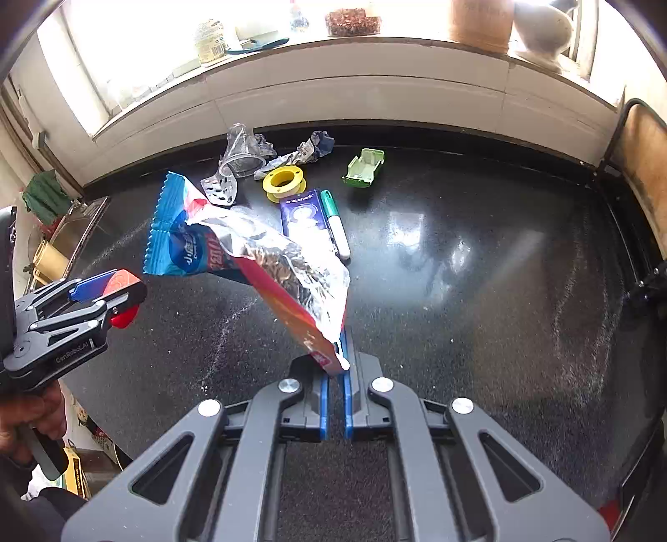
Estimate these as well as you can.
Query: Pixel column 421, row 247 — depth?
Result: 25.9 cm
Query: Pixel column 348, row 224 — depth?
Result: 28.7 cm
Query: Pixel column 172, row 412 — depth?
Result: 20.6 cm
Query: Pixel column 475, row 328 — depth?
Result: 21.0 cm
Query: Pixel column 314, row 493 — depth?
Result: 16.0 cm
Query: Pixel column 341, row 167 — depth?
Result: 33.9 cm
